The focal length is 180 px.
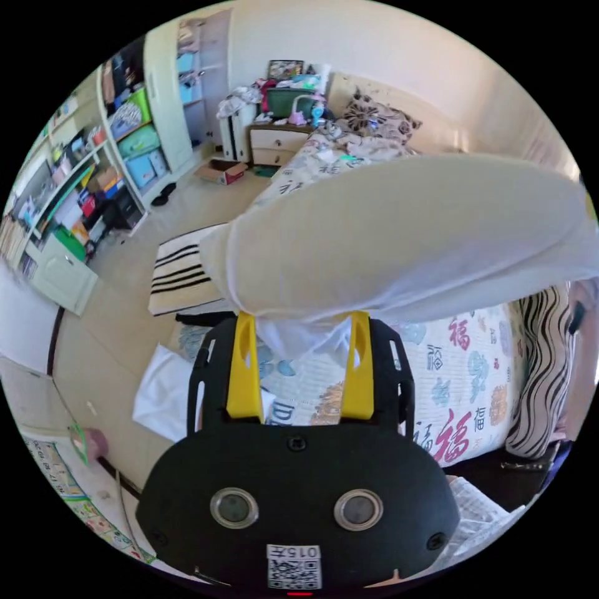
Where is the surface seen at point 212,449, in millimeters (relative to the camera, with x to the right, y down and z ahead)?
(-29, 47, 41)

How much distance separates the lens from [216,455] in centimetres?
4.0

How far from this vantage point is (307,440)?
0.047m

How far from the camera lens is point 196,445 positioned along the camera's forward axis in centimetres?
4.1

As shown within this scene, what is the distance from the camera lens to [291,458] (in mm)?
42

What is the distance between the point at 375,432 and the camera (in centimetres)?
4.8

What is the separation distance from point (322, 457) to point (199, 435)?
4.2cm

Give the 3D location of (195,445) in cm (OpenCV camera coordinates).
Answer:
(-3.6, 4.7, 4.2)

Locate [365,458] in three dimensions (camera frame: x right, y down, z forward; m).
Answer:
(0.020, 0.047, 0.040)

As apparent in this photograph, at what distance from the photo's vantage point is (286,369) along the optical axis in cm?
28.1

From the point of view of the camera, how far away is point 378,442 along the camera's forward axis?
0.145ft

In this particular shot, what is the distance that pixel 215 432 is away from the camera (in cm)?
4.7

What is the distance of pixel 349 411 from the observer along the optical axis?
0.061 m
